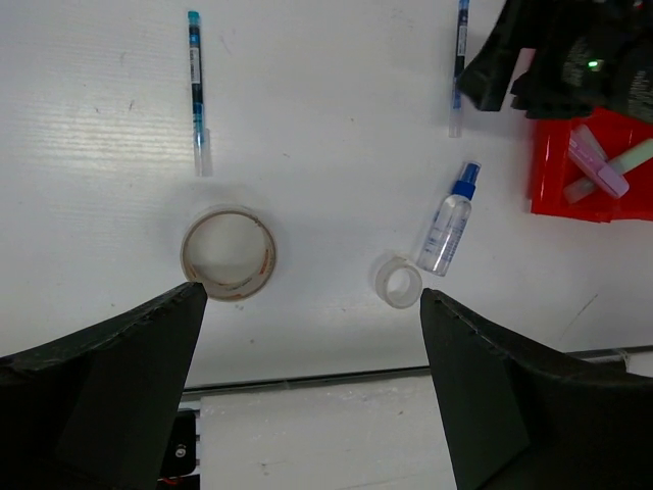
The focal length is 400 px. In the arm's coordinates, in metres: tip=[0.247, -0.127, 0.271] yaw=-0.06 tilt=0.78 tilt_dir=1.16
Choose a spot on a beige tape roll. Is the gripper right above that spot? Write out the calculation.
Beige tape roll: at (230, 254)
Spot straight below the gripper: (237, 223)
Error right in the image ≈ -0.008 m
Error up in the image ≈ -0.031 m
Image right, in the arm's axes = (cos(yaw), sin(yaw)) = (cos(-0.06), sin(-0.06)) = (0.998, -0.060)
Image up, in the arm's axes = (-sin(yaw), cos(yaw)) = (0.060, 0.998)
Move = error right · image right + error up · image up = -0.008 · (0.998, -0.060) + (-0.031) · (0.060, 0.998) = (-0.010, -0.030) m
Target = tip + move = (0.247, -0.127) + (-0.010, -0.030) = (0.237, -0.157) m
Length of the move = √((-0.010)² + (-0.030)²) = 0.032 m
Lined up (within 0.02 m)? 0.032 ≥ 0.02, so no
